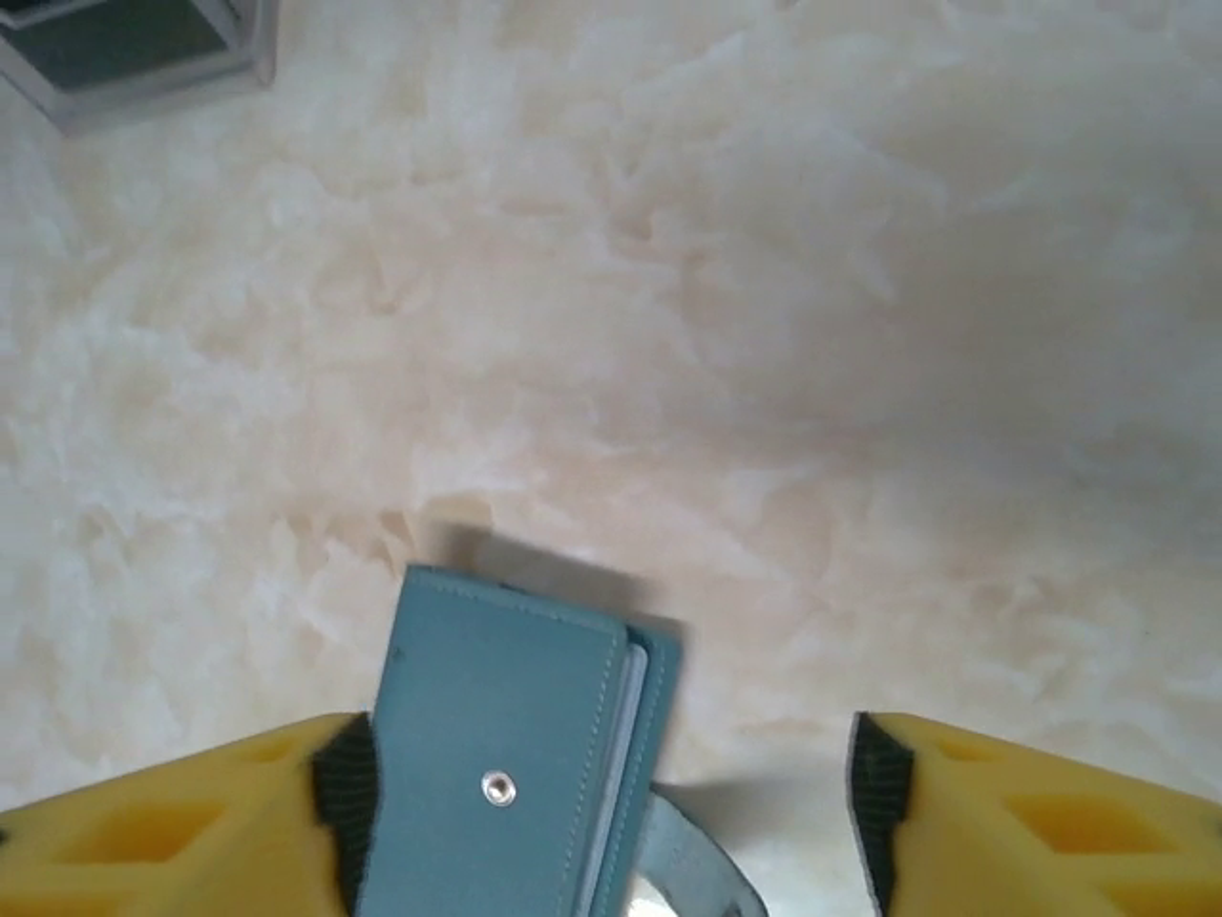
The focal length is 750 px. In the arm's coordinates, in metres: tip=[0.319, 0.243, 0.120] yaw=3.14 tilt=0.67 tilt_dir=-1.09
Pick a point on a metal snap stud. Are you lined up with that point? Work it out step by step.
Metal snap stud: pixel (499, 784)
Where the gripper would land if lowered vertically: (759, 652)
Error right in the picture ≈ -0.066 m
Error up in the picture ≈ -0.035 m
Picture right, in the arm's axes = (cos(yaw), sin(yaw)) = (cos(3.14), sin(3.14)) = (-1.000, 0.002)
Picture up, in the arm's axes = (-sin(yaw), cos(yaw)) = (-0.002, -1.000)
Move = error right × picture right + error up × picture up = -0.066 × (-1.000, 0.002) + (-0.035) × (-0.002, -1.000) = (0.066, 0.035) m
New position = tip + move = (0.319, 0.243) + (0.066, 0.035) = (0.385, 0.278) m
Length of the move = √(0.066² + 0.035²) = 0.075 m
Lined up (within 0.02 m)? 0.075 ≥ 0.02, so no
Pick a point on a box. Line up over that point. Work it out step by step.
Box: pixel (134, 46)
Where the gripper would land if lowered vertically: (759, 652)
Error right in the picture ≈ -0.211 m
Error up in the picture ≈ 0.209 m
Picture right, in the arm's axes = (cos(yaw), sin(yaw)) = (cos(3.14), sin(3.14)) = (-1.000, 0.002)
Picture up, in the arm's axes = (-sin(yaw), cos(yaw)) = (-0.002, -1.000)
Move = error right × picture right + error up × picture up = -0.211 × (-1.000, 0.002) + 0.209 × (-0.002, -1.000) = (0.211, -0.209) m
New position = tip + move = (0.319, 0.243) + (0.211, -0.209) = (0.530, 0.034) m
Length of the move = √(0.211² + (-0.209)²) = 0.297 m
Lined up before the move (within 0.02 m)? 0.297 ≥ 0.02, so no
